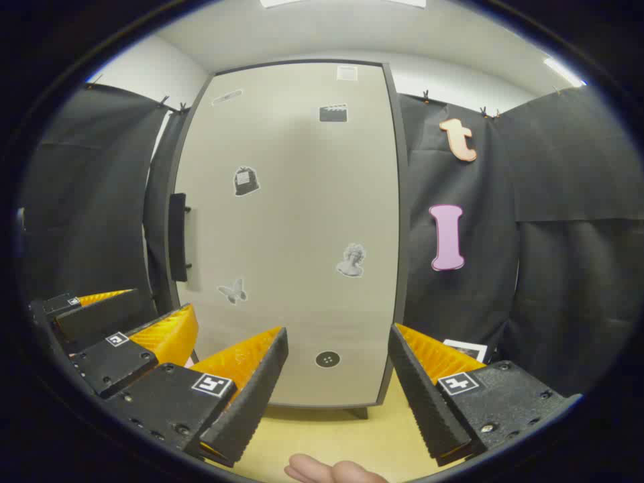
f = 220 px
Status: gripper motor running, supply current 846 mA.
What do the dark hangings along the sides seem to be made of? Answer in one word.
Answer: Fabric
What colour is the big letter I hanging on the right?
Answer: The letter I is pinkish purple.
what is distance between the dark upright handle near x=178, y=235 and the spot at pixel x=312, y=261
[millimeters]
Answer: Approximately 204 mm.
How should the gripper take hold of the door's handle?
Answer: Grip it firmly around its upright bar.
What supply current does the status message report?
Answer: The reported supply current is 846 mA.
